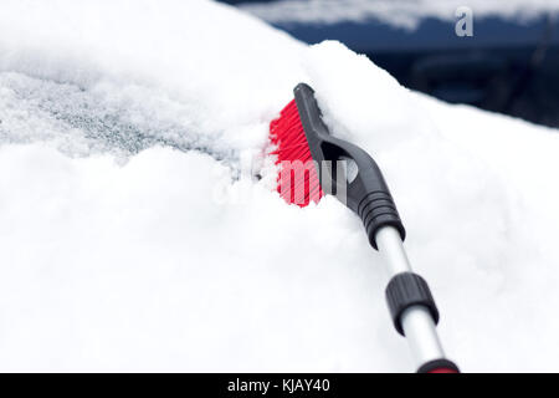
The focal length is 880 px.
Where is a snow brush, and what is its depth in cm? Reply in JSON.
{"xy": [367, 200], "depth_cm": 77.4}
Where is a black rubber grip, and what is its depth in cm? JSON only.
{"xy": [409, 297], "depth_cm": 69.4}
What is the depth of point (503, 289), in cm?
77.3
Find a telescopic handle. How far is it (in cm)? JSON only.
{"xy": [413, 306], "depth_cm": 69.4}
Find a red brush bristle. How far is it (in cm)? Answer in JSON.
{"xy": [295, 159], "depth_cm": 90.1}
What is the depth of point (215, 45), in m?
1.062
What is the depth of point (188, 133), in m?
0.918
